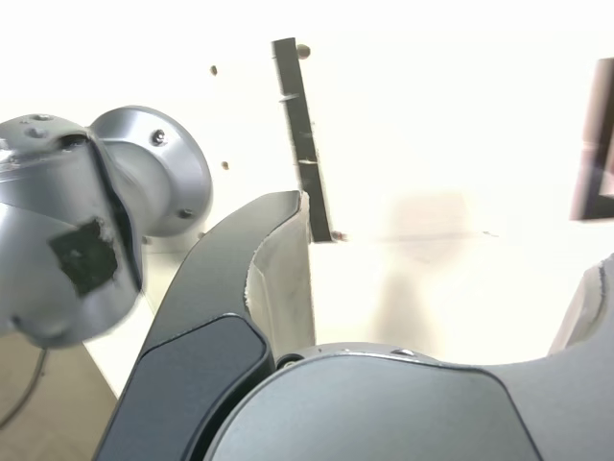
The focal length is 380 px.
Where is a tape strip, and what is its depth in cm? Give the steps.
Pixel: (302, 133)
Edges: (282, 40), (322, 242)
Size in pixels = √((322 - 282)² + (242 - 40)²) = 206 px
Real size ≈ 15.0 cm
Depth = focal length × real size / size in pixels = 380 × 15.0 / 206 = 27.7 cm
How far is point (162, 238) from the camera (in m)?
0.331
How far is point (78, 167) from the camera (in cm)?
18.8
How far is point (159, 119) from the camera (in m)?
0.267
